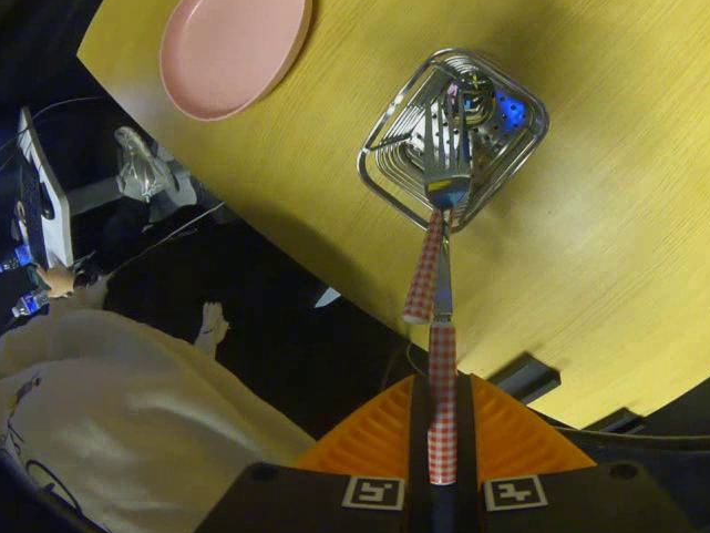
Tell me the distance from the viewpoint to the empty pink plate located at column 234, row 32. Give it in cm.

28.7 cm

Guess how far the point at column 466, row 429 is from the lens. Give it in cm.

10.0 cm

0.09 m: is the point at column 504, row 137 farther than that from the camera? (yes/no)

yes

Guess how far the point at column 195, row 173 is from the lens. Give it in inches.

15.5 in

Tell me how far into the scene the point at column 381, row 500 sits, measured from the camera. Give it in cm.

6.4 cm

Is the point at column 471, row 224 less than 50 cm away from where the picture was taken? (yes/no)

yes

